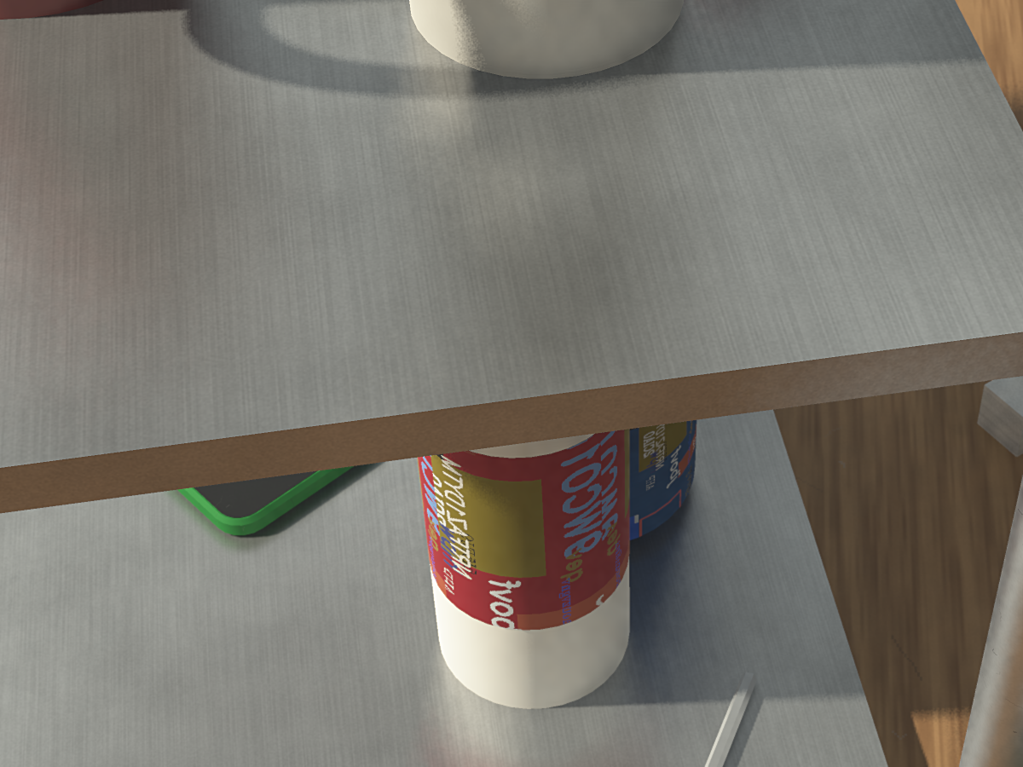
depth reading for point <345, 352> = 14 inches
farther item, point <60, 617> vs point <366, 123> = Point <60, 617>
point <10, 694> camera distance = 24 inches
camera depth of point <381, 504> = 26 inches
camera range to point <734, 619> = 24 inches
